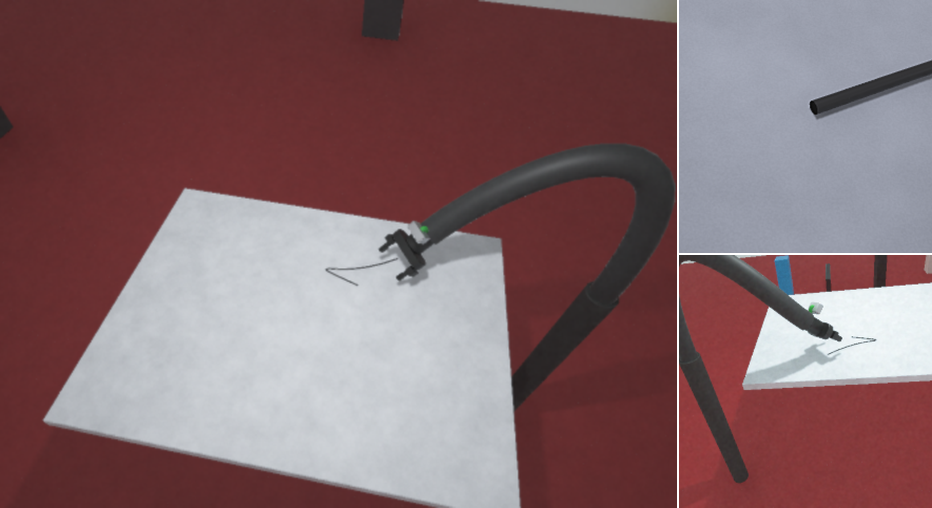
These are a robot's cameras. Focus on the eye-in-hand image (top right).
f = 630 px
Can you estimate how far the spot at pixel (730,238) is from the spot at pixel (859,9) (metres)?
0.115 metres
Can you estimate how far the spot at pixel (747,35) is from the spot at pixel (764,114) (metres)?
0.038 metres
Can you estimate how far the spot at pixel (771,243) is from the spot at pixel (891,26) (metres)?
0.110 metres
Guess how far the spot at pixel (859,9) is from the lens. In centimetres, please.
25.3 centimetres
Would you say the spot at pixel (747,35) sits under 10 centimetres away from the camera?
no
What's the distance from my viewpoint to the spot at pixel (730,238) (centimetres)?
18.2 centimetres
